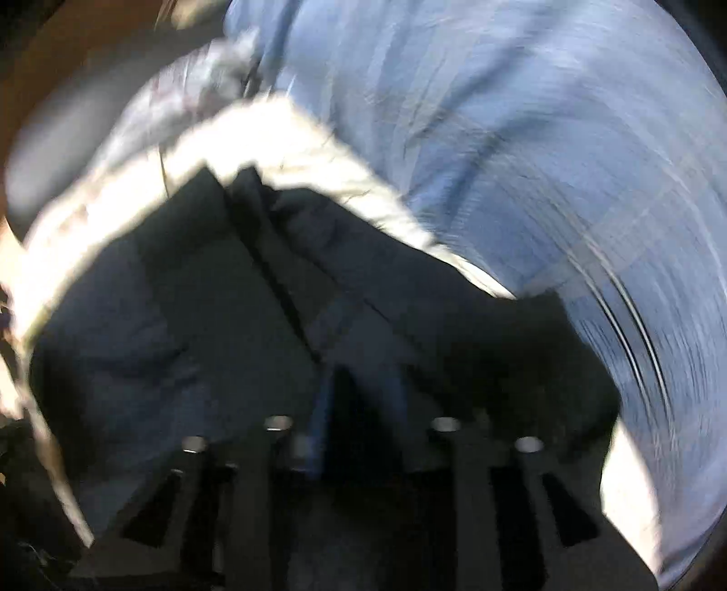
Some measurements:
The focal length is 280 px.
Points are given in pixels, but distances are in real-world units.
The distance of point (409,136) from point (493,125) is about 6.9 centimetres.
The Euclidean distance from point (341,149) to point (445,441) measures 25.3 centimetres.
In camera coordinates, point (409,136) has a depth of 18.1 centimetres.
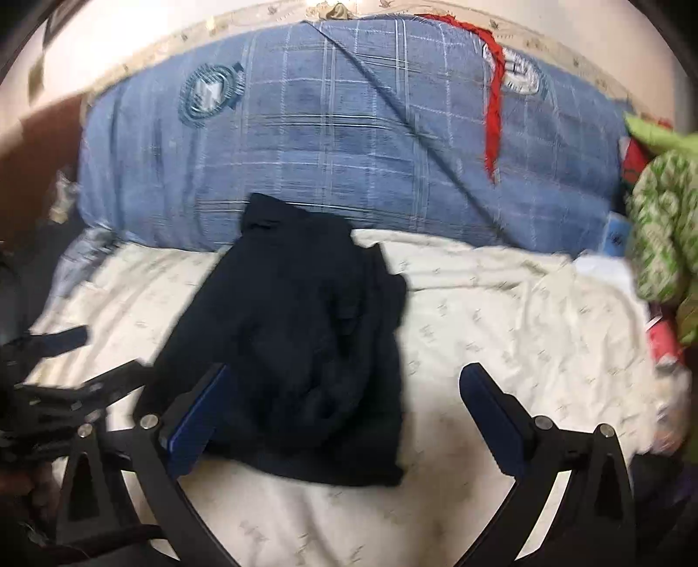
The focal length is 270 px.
The distance of point (302,317) from point (196,438) is about 14.9 centimetres.
The Euclidean distance from point (484,319) to point (458,127) measures 30.5 centimetres.
In camera coordinates, point (369,474) has a depth of 15.9 centimetres.
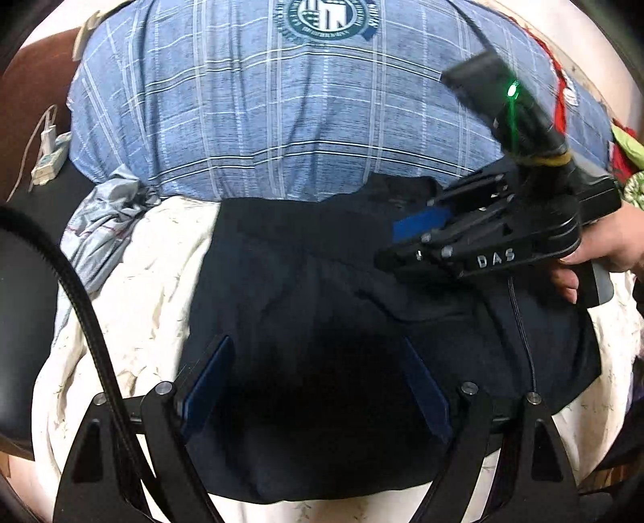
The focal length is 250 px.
The distance of point (367,324) from point (212,194) is about 31.8 centimetres.
The Euclidean distance from point (428,102) to point (273,106) measures 23.3 centimetres.
In camera coordinates, point (428,102) has a depth of 28.7 centimetres.
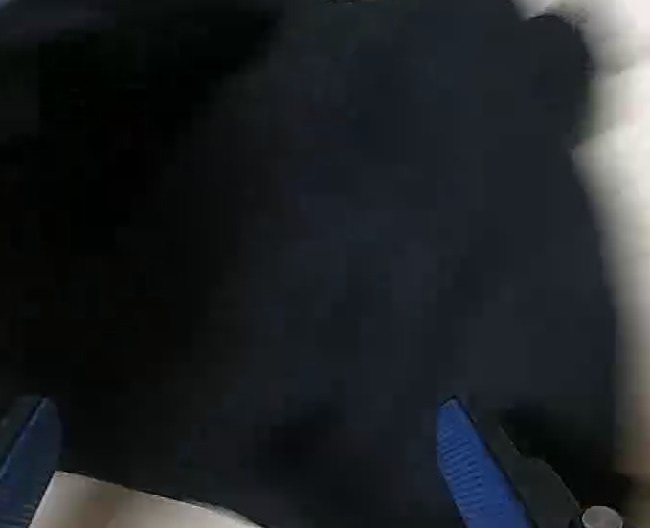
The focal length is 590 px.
The distance of point (545,486) from point (641,72) is about 27.2 centimetres.
The Euclidean distance from point (176,477) to point (300,477) measures 4.9 centimetres.
In camera coordinates, point (545,486) has a depth of 8.7 centimetres.
